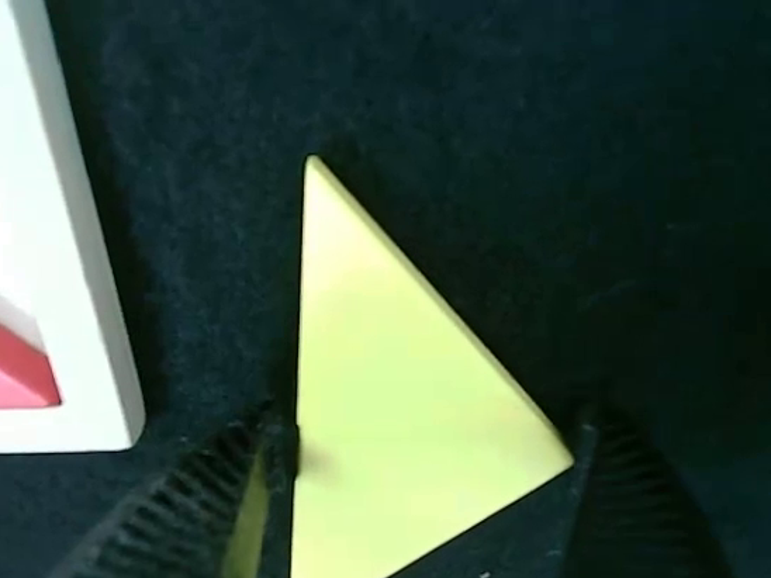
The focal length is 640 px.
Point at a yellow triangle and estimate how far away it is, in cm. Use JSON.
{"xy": [425, 439], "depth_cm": 11.3}
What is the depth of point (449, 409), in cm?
11.0
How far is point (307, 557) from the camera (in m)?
0.128
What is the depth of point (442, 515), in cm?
12.0
